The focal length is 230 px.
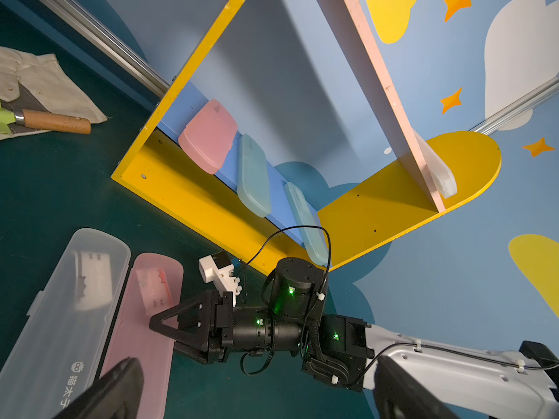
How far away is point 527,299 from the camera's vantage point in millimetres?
653

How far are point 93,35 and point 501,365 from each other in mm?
751

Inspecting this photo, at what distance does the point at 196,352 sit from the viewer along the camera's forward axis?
0.863 feet

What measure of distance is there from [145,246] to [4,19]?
0.42 metres

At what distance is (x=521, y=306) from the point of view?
65.3 centimetres

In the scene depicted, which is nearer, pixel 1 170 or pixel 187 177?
pixel 1 170

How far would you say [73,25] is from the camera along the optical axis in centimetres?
40.6

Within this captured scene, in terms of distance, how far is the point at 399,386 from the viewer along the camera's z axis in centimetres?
7.0

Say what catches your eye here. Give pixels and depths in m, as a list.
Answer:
- white case [73, 308]: 0.242 m

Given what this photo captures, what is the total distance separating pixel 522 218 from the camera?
0.73 metres

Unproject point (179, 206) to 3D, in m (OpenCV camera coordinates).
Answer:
(-0.204, -0.004, 0.458)

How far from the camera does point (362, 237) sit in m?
0.60

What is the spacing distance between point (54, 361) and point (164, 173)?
0.34 metres

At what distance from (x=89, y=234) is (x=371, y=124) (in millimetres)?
761

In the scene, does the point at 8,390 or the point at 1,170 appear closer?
the point at 8,390

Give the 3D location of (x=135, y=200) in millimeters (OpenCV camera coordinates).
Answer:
(-255, -14, 393)

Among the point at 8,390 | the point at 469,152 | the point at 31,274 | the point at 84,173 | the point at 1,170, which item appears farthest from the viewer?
the point at 469,152

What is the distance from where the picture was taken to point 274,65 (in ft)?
1.91
